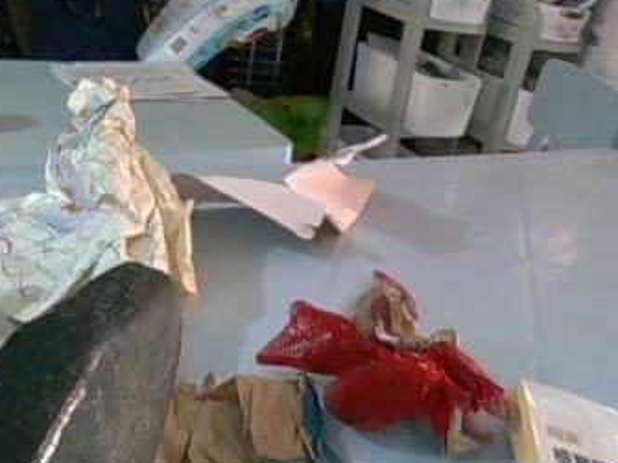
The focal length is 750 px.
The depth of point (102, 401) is 73 mm.
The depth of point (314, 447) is 254 mm.
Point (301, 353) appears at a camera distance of 288 mm.
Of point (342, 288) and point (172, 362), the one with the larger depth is point (342, 288).
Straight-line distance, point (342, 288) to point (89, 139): 139 mm.
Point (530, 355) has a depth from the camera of 356 mm.
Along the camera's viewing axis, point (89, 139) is 348 mm out.
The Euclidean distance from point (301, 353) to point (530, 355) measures 130 mm.
